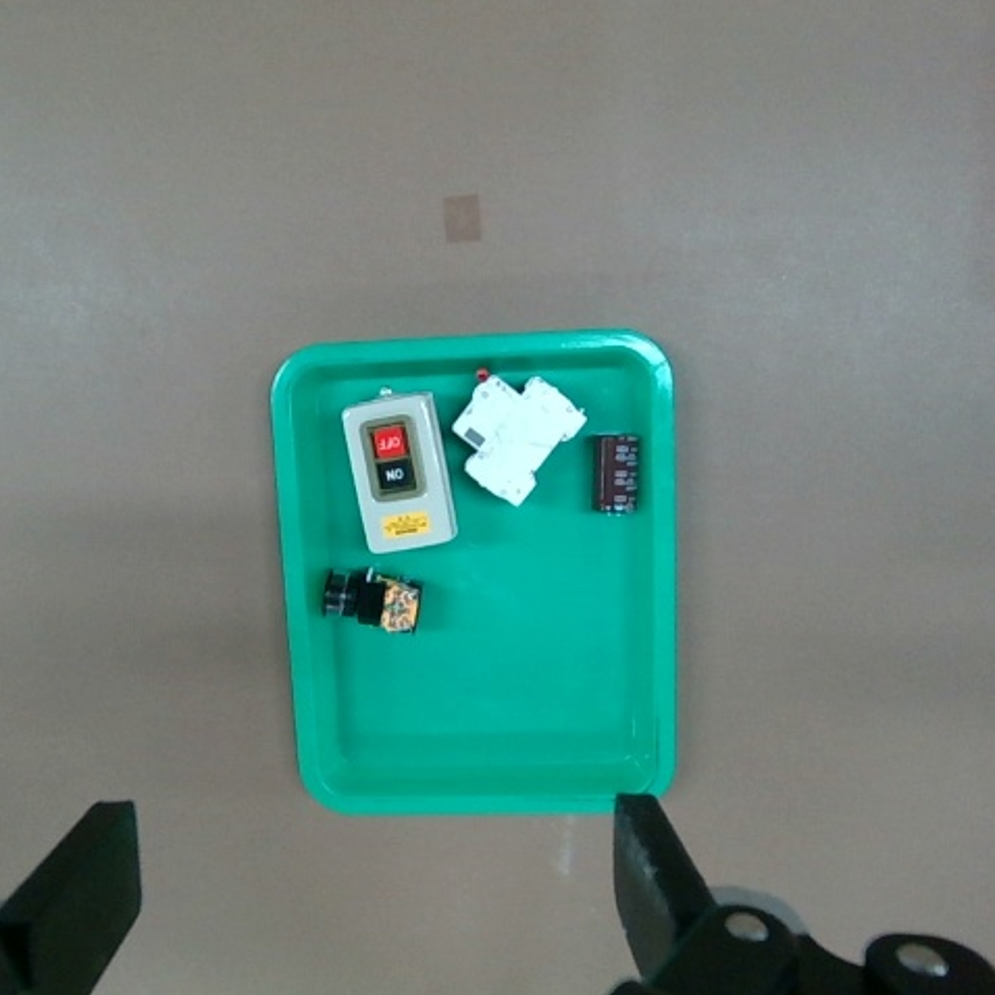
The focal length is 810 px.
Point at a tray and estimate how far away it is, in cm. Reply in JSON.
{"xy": [529, 696], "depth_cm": 58.3}
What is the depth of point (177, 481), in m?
0.579
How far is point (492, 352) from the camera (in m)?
0.528
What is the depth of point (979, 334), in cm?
52.3
